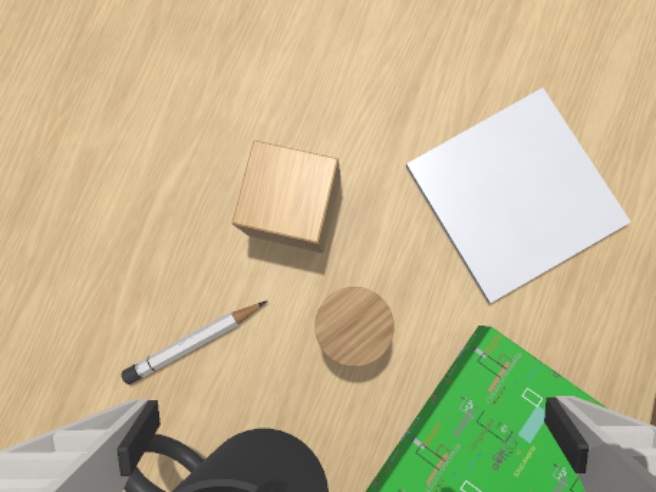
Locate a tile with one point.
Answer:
(517, 195)

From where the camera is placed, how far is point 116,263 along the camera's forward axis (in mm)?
361

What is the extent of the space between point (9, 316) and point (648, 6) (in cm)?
47.6

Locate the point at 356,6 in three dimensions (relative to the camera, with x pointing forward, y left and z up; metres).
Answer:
(0.375, -0.020, 0.167)

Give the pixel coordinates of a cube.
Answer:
[287, 195]

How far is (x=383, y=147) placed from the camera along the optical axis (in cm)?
36.1

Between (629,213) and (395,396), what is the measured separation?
193 millimetres

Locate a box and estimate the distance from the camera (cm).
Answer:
[483, 443], 30.1 cm

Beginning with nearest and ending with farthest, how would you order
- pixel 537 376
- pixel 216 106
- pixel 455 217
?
pixel 537 376 → pixel 455 217 → pixel 216 106

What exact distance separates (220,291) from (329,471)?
0.132 metres

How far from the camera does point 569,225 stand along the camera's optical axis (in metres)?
0.341

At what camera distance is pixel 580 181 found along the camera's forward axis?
1.131 ft

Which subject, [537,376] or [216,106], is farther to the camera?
[216,106]

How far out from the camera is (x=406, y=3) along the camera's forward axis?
1.224 feet

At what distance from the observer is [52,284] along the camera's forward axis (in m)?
0.362

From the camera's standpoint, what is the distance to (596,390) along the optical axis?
33.4cm

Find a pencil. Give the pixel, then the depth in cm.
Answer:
(187,344), 34.2 cm

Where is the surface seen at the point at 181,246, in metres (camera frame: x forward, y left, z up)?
(0.360, 0.096, 0.000)

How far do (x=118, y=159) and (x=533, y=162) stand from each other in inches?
10.86

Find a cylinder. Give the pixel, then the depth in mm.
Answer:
(353, 326), 305 mm

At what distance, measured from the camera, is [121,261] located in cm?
36.1
